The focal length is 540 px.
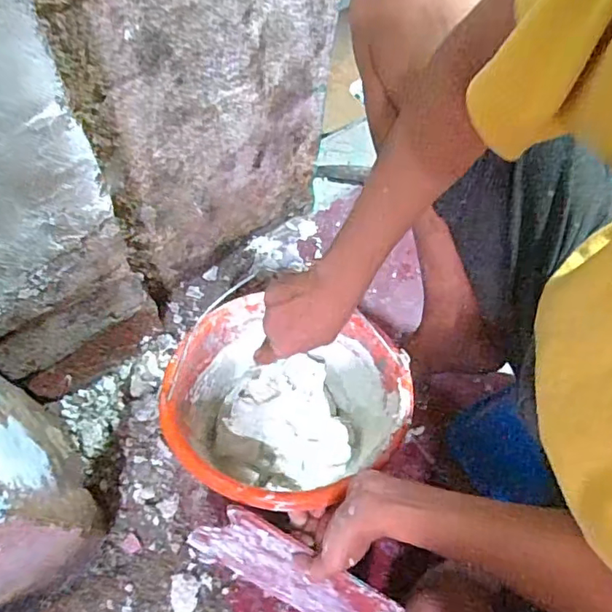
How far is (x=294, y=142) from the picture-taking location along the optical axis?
2.221 ft

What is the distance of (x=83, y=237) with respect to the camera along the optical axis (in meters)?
0.487

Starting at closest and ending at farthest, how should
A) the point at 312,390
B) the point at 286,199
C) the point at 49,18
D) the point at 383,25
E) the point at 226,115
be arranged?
1. the point at 49,18
2. the point at 383,25
3. the point at 226,115
4. the point at 312,390
5. the point at 286,199

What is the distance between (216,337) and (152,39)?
0.295 meters

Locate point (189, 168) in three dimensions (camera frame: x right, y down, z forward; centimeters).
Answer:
(-12.5, -14.7, 58.2)

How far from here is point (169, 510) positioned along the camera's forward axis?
641mm

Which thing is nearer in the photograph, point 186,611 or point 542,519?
point 542,519

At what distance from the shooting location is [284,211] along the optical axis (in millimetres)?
799

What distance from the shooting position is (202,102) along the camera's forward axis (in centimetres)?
52.0

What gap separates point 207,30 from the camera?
0.460 meters

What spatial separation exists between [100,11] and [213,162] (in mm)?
220

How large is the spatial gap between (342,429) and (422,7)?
1.395 ft

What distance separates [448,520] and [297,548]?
145 mm

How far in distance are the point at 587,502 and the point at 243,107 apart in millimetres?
468

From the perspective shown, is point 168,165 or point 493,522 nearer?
point 493,522

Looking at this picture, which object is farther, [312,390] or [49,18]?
[312,390]

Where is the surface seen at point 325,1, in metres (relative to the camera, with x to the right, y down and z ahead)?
(0.019, -0.291, 0.523)

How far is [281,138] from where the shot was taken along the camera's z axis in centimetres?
65.0

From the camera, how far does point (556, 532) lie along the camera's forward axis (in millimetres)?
361

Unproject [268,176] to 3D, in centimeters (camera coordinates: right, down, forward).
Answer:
(-4.8, -16.6, 69.8)

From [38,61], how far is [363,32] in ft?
0.879

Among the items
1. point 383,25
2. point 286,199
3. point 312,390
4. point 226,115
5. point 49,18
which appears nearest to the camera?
point 49,18

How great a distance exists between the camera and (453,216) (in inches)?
19.85
